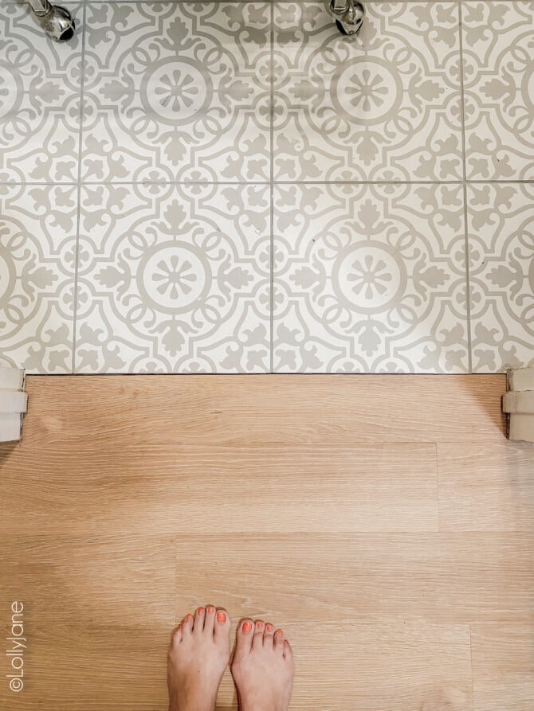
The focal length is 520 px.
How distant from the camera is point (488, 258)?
1.03 meters

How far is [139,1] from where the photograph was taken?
1.05 meters

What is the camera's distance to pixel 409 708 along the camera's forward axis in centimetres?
97

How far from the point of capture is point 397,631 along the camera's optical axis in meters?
0.97

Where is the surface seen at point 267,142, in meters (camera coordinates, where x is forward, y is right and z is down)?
(1.04, 0.00, -0.42)

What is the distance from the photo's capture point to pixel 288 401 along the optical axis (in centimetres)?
100

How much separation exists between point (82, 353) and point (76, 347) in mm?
17

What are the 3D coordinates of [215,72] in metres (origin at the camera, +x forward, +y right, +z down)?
(1.05, -0.10, -0.57)

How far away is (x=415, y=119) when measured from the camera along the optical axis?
1047mm

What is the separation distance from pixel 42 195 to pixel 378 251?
673mm

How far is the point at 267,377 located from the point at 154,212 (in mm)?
394

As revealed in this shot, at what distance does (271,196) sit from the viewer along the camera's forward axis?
1035mm

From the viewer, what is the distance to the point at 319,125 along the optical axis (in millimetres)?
1044

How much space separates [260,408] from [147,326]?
27 centimetres

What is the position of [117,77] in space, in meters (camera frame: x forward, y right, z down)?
(1.05, -0.30, -0.56)

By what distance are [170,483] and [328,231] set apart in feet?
1.89

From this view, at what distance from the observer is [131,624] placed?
0.98 metres

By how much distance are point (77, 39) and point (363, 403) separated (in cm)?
92
